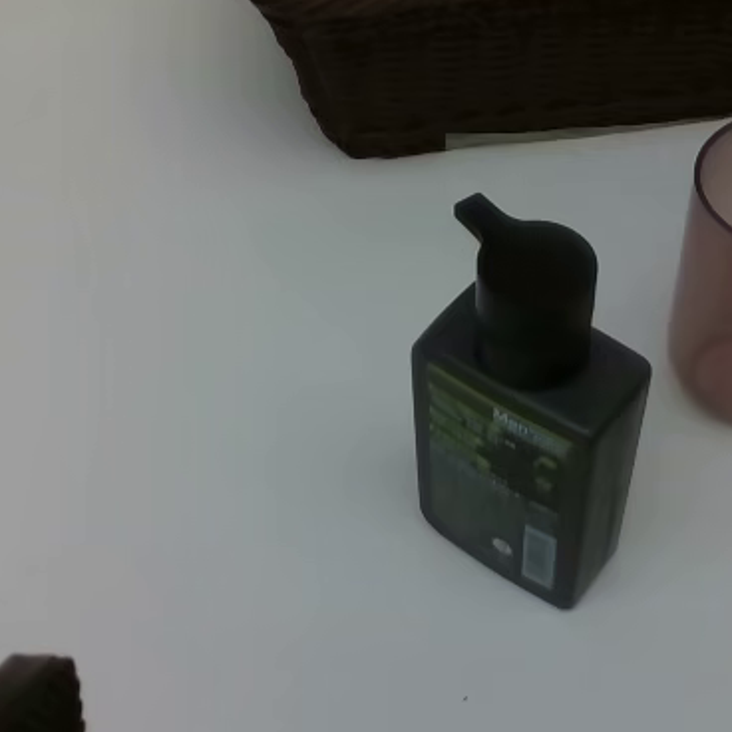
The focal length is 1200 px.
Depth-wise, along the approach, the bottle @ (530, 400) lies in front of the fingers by 7.7 inches.
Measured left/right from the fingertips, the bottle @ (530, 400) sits 0.9 inches to the right.
